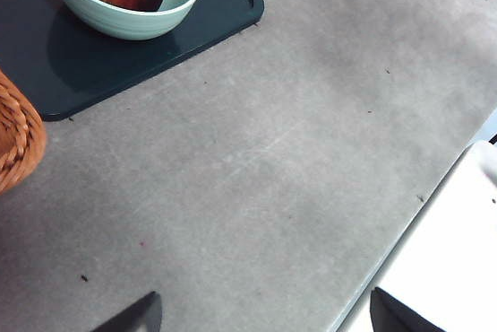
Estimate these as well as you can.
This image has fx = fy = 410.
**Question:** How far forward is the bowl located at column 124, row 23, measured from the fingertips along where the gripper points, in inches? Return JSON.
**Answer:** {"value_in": 9.2}

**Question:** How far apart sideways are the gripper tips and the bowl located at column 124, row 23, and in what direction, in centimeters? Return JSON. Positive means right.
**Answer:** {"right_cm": -11.0}

